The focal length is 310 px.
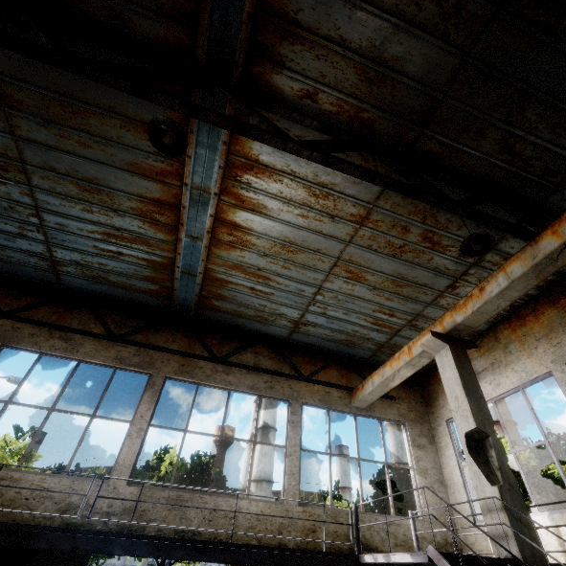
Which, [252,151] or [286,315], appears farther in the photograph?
[286,315]

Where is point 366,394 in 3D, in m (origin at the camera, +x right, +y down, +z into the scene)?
(2.54, 3.37, 9.26)

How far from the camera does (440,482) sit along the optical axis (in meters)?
9.20

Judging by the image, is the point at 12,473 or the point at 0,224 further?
the point at 0,224

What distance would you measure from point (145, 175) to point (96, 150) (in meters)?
0.96

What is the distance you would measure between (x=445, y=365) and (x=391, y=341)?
12.2 ft

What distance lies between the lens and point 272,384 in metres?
9.56

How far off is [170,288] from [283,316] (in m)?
3.53

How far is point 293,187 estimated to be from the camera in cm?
648

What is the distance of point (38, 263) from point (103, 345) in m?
2.89

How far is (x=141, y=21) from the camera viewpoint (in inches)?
184

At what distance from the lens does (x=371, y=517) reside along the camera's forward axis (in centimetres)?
803

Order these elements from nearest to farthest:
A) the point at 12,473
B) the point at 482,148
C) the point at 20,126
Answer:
the point at 482,148, the point at 20,126, the point at 12,473

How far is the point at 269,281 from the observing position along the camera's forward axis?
8.63 meters

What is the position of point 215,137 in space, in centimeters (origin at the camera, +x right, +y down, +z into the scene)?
(-130, -279, 589)

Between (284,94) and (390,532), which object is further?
(390,532)

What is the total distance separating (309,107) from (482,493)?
23.5ft

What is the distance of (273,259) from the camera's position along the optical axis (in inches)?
315

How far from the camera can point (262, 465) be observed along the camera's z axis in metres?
38.6

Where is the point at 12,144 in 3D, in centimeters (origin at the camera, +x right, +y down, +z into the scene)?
(-536, -276, 622)

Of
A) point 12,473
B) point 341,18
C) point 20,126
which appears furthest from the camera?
point 12,473

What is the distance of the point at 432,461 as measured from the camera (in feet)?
31.4

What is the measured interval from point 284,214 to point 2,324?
26.4 feet
